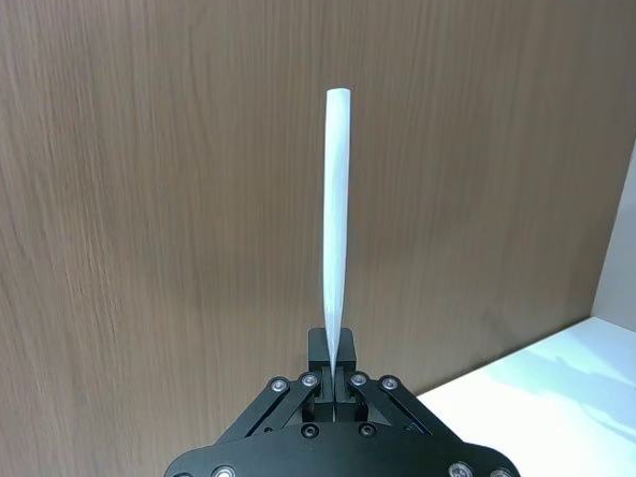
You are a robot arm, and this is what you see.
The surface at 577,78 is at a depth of 52.2 centimeters.
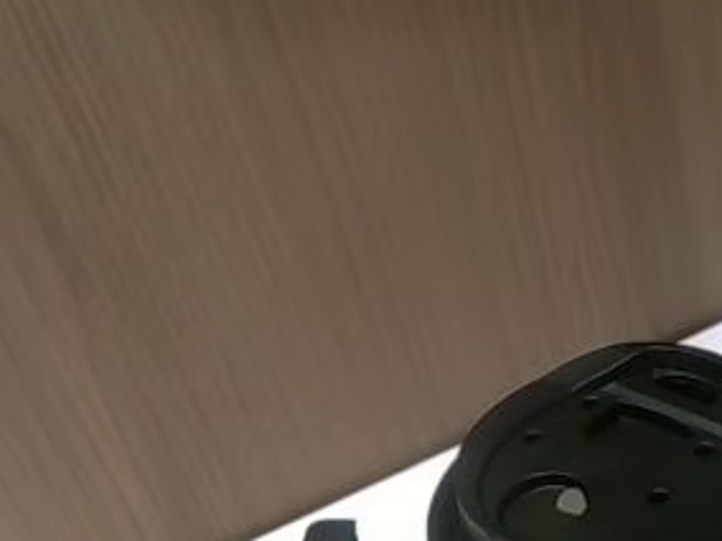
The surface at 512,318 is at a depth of 41.1 centimeters.
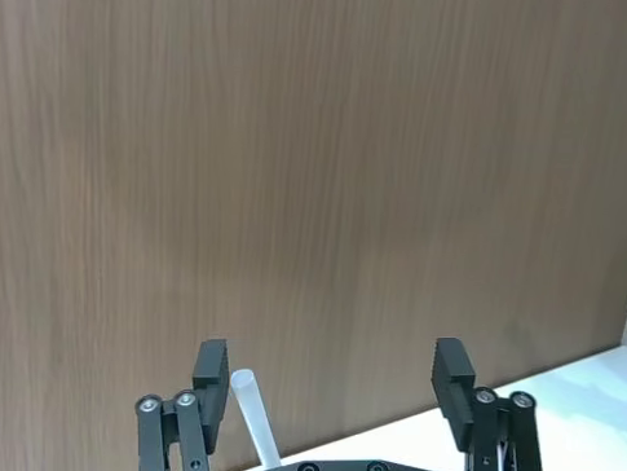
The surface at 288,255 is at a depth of 39.1 centimeters.
